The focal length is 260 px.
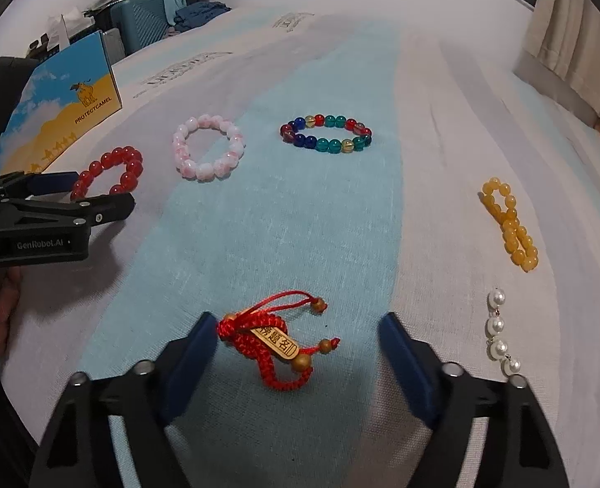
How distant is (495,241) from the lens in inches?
5.68

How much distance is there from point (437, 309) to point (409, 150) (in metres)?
0.140

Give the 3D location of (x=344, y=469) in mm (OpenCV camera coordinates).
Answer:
(19, 95, 75)

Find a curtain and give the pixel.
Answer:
(575, 43)

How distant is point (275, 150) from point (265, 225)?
0.072 m

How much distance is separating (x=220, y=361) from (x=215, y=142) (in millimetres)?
160

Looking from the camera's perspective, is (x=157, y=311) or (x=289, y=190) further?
(x=289, y=190)

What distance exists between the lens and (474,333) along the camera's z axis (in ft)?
0.360

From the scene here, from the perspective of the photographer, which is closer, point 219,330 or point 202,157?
point 219,330

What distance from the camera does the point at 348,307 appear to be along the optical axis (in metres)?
0.118

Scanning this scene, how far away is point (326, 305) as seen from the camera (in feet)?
0.380

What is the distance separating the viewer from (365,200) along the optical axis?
15.6 cm

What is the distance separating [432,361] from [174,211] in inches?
6.20

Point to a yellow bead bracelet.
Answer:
(509, 229)

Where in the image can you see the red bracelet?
(113, 172)

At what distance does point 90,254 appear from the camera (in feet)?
0.411

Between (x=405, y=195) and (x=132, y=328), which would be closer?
(x=132, y=328)

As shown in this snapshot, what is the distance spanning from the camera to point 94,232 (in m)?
0.135

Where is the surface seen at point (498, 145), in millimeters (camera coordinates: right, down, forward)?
(263, -134, 244)

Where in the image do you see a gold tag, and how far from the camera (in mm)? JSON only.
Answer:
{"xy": [277, 341], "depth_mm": 98}

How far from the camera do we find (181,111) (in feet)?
0.728
